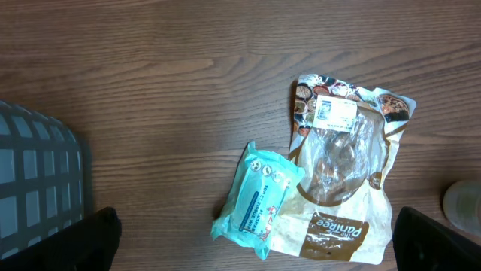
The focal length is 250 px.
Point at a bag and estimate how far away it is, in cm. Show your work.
Location: (267, 178)
Edges: (237, 242), (278, 154)
Span in the image = sqrt((278 - 237)**2 + (242 - 154)**2) = 97 px
Physical span ~ 11.6 cm
Distance from the camera = focal length * physical span / span in the image = 250 * 11.6 / 97 = 29.9 cm
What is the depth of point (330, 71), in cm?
32.9
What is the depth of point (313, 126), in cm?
30.1
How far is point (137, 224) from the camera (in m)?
0.310
